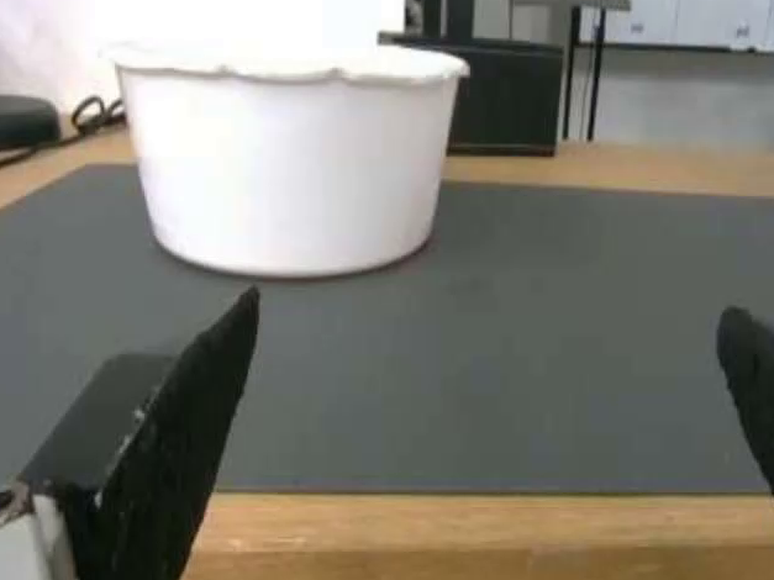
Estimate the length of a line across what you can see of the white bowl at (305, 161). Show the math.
True size ~ 18.4 cm
Edges: (139, 161), (442, 162)
Size in the image = sqrt((442 - 139)**2 + (162 - 161)**2) = 303 px
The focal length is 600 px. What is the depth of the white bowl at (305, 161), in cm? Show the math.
Depth = focal length * true size / size in the image = 600 * 18.4 / 303 = 36.4 cm
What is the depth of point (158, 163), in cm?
35.0
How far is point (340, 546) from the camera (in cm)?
20.1
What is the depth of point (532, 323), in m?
0.341
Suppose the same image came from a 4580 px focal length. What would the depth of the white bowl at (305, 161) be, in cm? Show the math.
Depth = focal length * true size / size in the image = 4580 * 18.4 / 303 = 278.1 cm
